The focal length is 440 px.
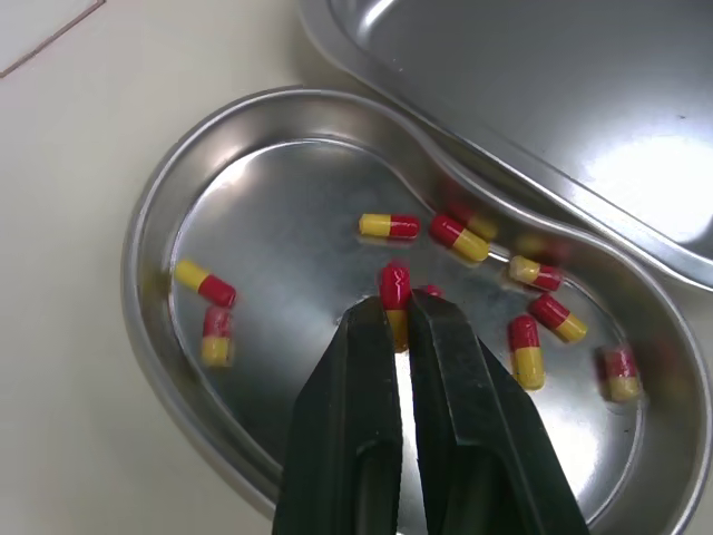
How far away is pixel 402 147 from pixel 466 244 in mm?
40

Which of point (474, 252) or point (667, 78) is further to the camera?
point (667, 78)

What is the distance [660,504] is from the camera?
0.115 meters

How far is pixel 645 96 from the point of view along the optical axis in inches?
7.19

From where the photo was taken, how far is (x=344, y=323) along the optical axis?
0.273ft

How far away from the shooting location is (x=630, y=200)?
0.165m

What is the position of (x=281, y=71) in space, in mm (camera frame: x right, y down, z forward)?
(-31, -77, 170)

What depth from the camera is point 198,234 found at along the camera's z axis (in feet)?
0.477

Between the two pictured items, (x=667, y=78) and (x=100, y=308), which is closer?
(x=100, y=308)

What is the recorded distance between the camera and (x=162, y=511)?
0.117m

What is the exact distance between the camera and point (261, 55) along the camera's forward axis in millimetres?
172

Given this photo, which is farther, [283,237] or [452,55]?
[452,55]

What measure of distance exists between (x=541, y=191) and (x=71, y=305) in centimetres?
15.2

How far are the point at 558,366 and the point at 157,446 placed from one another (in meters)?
0.124

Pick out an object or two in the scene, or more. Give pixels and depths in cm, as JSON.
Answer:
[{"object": "red-yellow capsule", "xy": [392, 288], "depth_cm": 11.6}]

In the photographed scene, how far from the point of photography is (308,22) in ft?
0.502

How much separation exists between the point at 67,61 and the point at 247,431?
158 mm

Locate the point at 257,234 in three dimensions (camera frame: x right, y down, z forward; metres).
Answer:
(-0.035, -0.012, 0.151)
